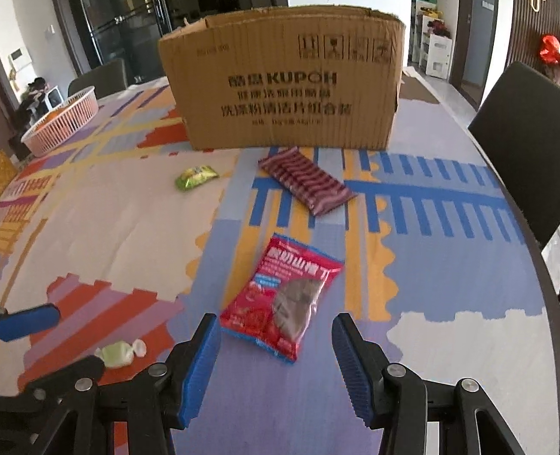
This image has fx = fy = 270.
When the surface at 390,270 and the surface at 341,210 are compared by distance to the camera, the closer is the surface at 390,270.
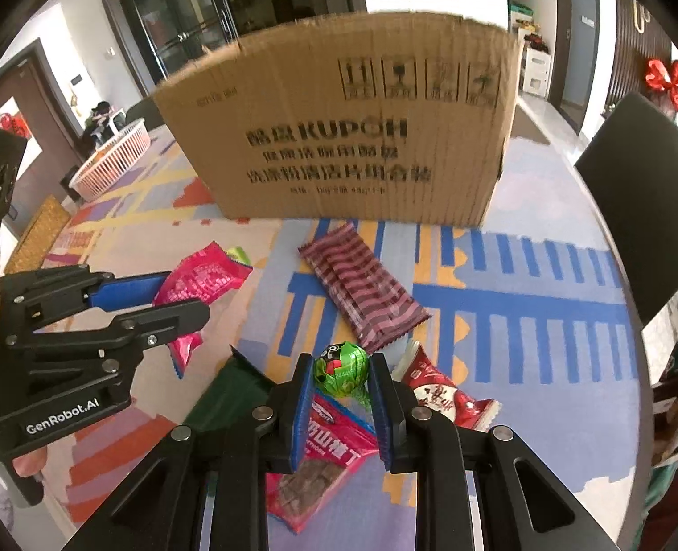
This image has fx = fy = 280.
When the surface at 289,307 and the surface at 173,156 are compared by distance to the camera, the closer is the surface at 289,307.
